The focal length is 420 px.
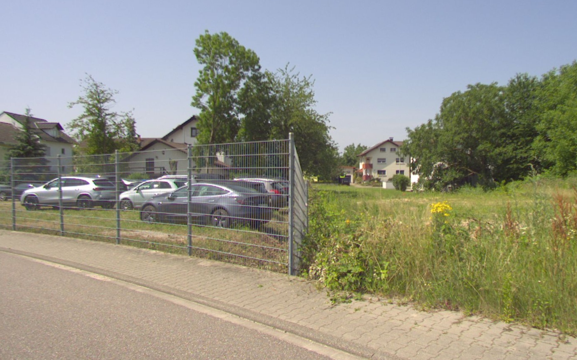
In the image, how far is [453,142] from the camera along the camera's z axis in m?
41.6

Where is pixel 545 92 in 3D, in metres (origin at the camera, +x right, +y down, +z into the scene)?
(24.05, -7.93, 37.59)

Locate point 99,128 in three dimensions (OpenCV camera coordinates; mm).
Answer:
(-19711, -5269, 45235)

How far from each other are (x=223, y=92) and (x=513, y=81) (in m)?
30.1

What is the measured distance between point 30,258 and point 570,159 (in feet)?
133

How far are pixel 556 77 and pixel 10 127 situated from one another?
73.0 m

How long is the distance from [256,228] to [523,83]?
126ft

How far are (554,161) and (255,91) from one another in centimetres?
3027

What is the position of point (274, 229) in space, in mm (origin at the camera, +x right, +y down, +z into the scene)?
(-428, 1628, 14127)

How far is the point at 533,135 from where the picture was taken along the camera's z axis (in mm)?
40400

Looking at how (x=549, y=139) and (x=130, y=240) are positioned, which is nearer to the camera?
(x=130, y=240)

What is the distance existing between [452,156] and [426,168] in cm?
597

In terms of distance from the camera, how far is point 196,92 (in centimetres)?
4112

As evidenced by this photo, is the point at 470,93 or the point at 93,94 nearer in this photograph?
the point at 470,93

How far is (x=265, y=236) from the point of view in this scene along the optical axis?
1174 cm

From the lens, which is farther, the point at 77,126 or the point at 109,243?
the point at 77,126

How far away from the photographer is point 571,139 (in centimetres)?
3214

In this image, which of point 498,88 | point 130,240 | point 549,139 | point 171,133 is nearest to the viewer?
point 130,240

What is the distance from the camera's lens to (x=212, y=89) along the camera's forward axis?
42.3m

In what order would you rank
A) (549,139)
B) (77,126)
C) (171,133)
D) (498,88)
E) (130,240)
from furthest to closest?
(171,133) → (77,126) → (498,88) → (549,139) → (130,240)

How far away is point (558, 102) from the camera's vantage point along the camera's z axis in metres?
36.2

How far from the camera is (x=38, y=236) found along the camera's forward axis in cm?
1108

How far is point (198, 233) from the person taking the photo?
11.7 m
